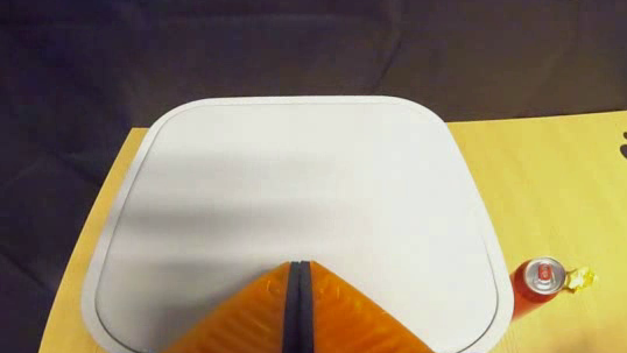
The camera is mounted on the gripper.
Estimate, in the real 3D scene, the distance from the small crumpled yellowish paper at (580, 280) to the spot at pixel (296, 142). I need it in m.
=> 0.423 m
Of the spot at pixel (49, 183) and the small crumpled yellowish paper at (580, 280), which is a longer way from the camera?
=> The spot at pixel (49, 183)
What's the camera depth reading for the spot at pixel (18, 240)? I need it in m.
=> 0.609 m
